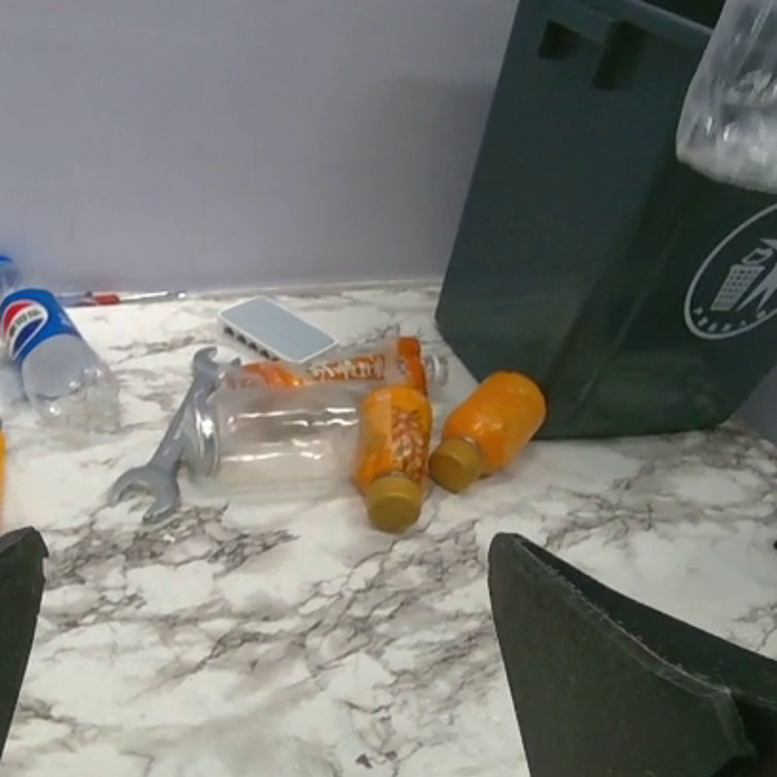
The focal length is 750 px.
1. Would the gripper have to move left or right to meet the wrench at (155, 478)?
left
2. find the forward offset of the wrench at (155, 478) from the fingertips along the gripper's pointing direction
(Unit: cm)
25.8cm
